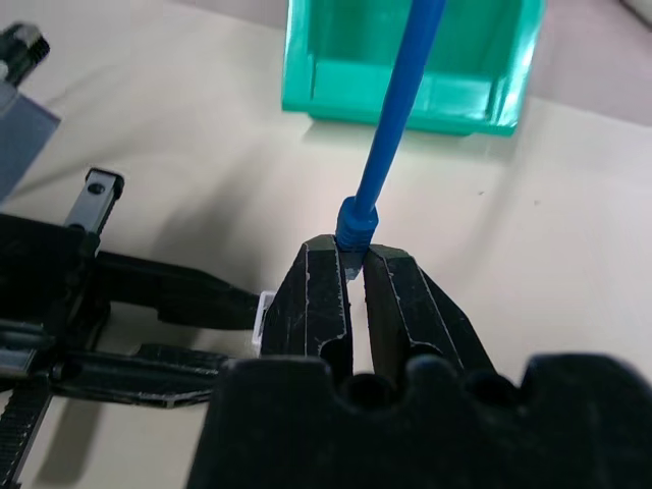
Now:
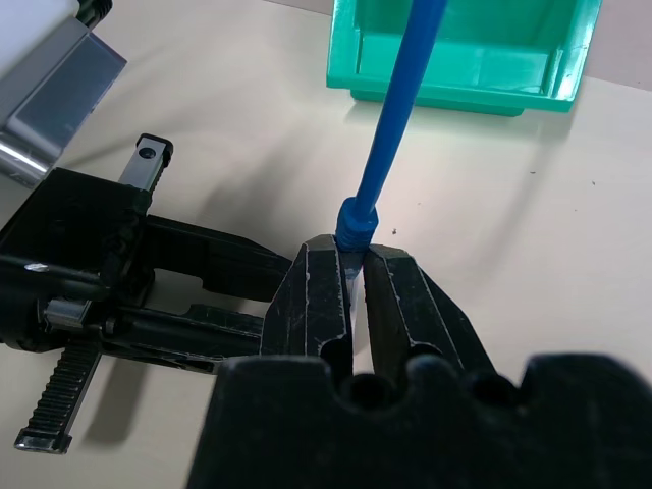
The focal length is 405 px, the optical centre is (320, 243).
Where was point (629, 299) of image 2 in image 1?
[566, 316]
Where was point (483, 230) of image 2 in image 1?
[433, 253]
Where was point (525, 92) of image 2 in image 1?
[471, 118]
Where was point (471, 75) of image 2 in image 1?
[421, 101]
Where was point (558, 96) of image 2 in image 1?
[502, 121]
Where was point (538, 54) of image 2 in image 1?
[482, 82]
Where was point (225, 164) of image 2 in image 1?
[181, 189]
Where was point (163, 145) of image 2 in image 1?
[113, 178]
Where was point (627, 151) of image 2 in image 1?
[567, 171]
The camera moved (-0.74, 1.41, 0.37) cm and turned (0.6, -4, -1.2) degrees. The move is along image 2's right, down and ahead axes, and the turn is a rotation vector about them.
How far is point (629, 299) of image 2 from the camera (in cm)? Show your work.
In image 1: (566, 316)
Lens distortion: small
With the camera's turn undone = (566, 316) rotated by (-0.6, 4, 1.2) degrees = (605, 330)
Shift in y = 330 − 299 = 31 px
Pixels from centre = 330 − 243 = 87 px
Depth = (focal length × move down − pixels from centre × move ahead) ÷ shift = (405 × 1.41 − 87 × 0.37) ÷ 31 = (571.05 − 32.19) ÷ 31 = 538.86 ÷ 31 = 17.4 cm
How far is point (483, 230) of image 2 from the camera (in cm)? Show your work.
In image 1: (433, 253)
Lens distortion: small
With the camera's turn undone = (433, 253) rotated by (-0.6, 4, 1.2) degrees = (464, 260)
Shift in y = 260 − 230 = 30 px
Pixels from centre = 260 − 243 = 17 px
Depth = (focal length × move down − pixels from centre × move ahead) ÷ shift = (405 × 1.41 − 17 × 0.37) ÷ 30 = (571.05 − 6.29) ÷ 30 = 564.76 ÷ 30 = 18.8 cm
